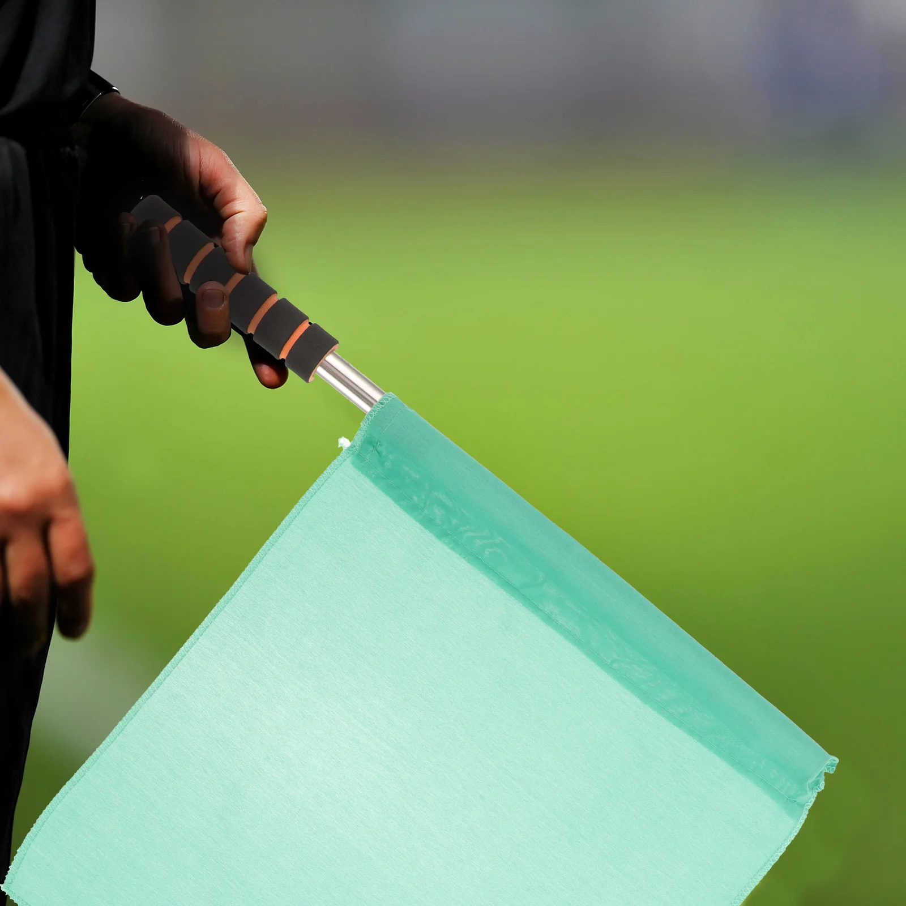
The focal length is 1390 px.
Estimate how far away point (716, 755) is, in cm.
65.1
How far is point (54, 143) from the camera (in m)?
0.708
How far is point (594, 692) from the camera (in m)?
0.647
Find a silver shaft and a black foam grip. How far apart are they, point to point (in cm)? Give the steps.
Silver shaft: pixel (349, 381), depth ≈ 66.2 cm
Black foam grip: pixel (241, 293), depth ≈ 68.7 cm
Offset across the image ≈ 7.1 cm
Depth offset = 68.7 − 66.2 = 2.5 cm
Total distance = √(offset across the image² + depth offset²) = √(7.1² + 2.5²) = 7.5 cm
